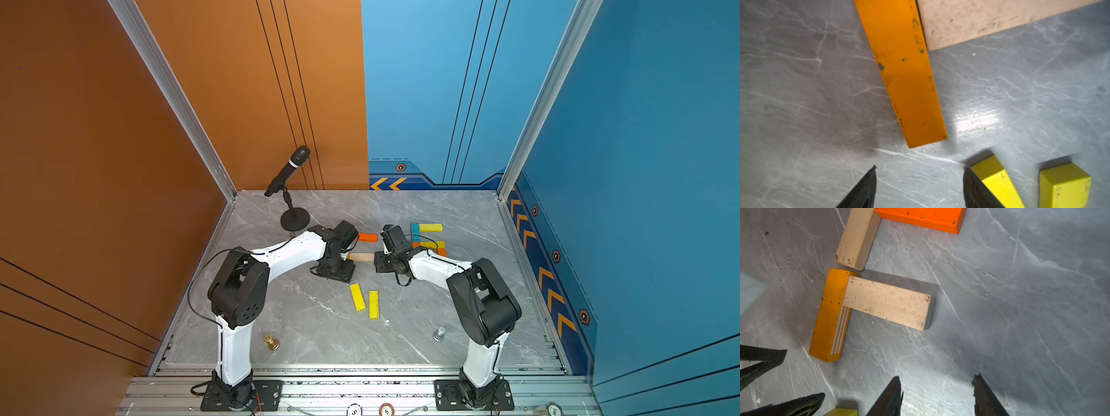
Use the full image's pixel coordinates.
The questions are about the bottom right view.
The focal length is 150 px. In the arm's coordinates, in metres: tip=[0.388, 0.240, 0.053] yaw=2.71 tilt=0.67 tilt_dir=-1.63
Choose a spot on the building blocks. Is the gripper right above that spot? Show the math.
Building blocks: at (886, 303)
Where the gripper would land: (950, 368)
Gap right in the image ≈ -0.056 m
Gap up in the image ≈ 0.052 m
Image right, in the arm's axes = (cos(yaw), sin(yaw)) = (cos(2.71), sin(2.71)) = (-0.908, 0.418)
Image up, in the arm's axes = (-sin(yaw), cos(yaw)) = (-0.418, -0.908)
Move = gap right * image right + gap up * image up = -0.056 * (-0.908, 0.418) + 0.052 * (-0.418, -0.908) = (0.029, -0.071) m
New position = tip + move = (0.388, 0.240) + (0.029, -0.071) = (0.417, 0.169) m
Distance to move = sqrt(0.029^2 + (-0.071)^2) = 0.077 m
Lined up (within 0.02 m)? 0.077 >= 0.02, so no
